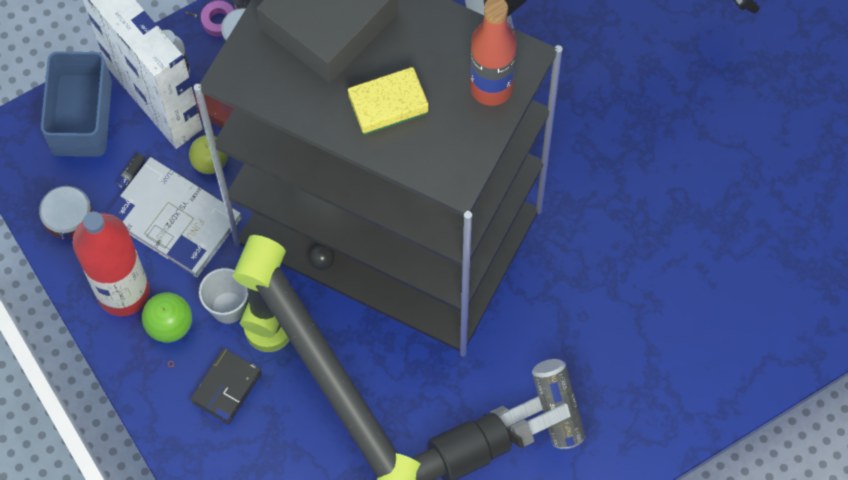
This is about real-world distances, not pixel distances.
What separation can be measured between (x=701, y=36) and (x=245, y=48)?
998 millimetres

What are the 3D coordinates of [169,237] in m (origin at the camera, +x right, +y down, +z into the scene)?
(-0.423, -0.004, 3.348)

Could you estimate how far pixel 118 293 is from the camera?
3.22 meters

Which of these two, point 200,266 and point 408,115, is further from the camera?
point 200,266

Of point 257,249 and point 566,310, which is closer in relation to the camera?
point 257,249

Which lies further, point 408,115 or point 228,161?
point 228,161

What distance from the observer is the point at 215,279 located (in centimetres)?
328.4

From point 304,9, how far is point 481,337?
0.76 m

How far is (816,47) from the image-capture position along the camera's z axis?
349.3cm

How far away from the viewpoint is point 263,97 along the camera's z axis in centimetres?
280.1

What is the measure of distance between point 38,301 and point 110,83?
729 mm

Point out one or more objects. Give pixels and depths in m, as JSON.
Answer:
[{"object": "bottle", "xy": [493, 56], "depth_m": 2.659}, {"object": "can", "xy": [64, 210], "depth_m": 3.353}]

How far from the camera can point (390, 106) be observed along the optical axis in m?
2.76

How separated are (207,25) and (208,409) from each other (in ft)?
2.28

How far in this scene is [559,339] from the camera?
3.30 meters

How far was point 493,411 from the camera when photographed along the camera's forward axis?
311.5 centimetres

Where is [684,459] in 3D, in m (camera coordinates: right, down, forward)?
(0.417, 0.351, 3.227)

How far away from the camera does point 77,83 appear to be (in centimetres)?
347.4
